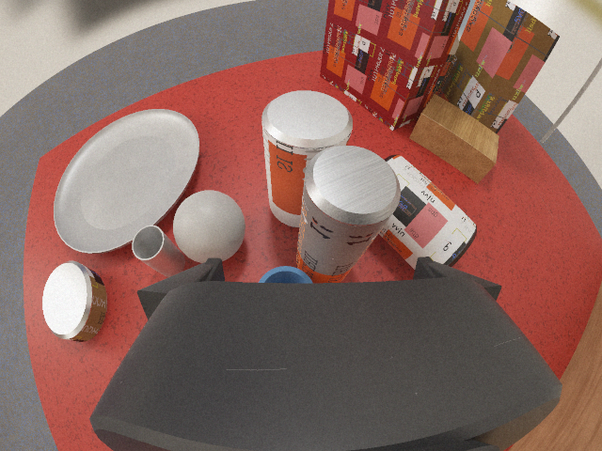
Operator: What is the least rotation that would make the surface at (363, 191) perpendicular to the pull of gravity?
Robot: 0 degrees.
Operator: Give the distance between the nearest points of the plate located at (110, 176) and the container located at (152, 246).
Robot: 21 mm.
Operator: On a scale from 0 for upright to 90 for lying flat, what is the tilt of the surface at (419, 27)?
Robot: 0 degrees.
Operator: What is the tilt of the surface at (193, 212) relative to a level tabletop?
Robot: 10 degrees.
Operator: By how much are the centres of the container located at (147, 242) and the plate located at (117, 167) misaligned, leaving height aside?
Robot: 153 mm.
